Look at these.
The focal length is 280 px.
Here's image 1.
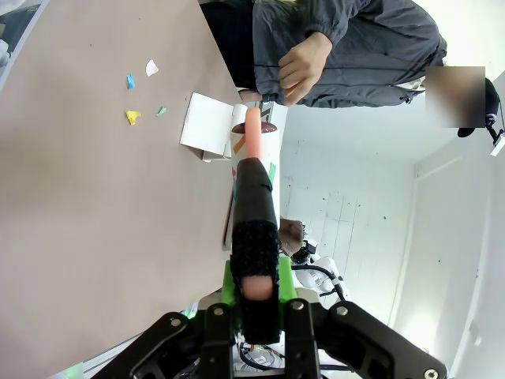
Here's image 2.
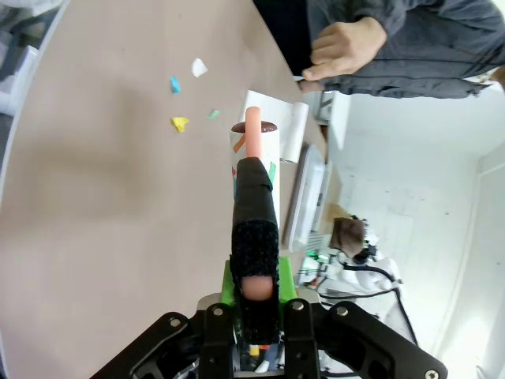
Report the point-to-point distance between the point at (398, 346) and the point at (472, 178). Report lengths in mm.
4563 mm.
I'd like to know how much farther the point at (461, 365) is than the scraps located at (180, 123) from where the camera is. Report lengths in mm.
1977 mm.
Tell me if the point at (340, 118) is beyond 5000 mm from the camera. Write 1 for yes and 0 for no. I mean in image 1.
0
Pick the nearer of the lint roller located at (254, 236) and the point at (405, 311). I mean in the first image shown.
The lint roller located at (254, 236).
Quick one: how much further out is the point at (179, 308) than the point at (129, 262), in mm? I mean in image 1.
223 mm.
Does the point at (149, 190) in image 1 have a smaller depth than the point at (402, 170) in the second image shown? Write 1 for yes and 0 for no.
1
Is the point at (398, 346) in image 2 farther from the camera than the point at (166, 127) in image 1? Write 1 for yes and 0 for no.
0
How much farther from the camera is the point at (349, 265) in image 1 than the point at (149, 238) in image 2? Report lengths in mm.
3637 mm.
